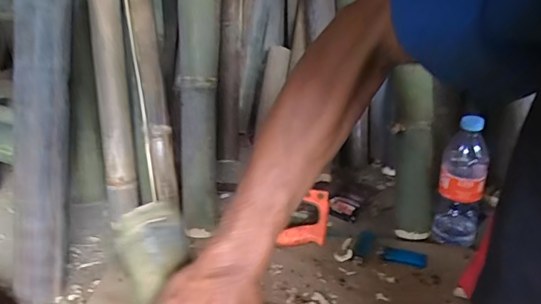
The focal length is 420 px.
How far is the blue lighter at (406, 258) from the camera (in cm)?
72.7
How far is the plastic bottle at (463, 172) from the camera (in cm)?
71.3
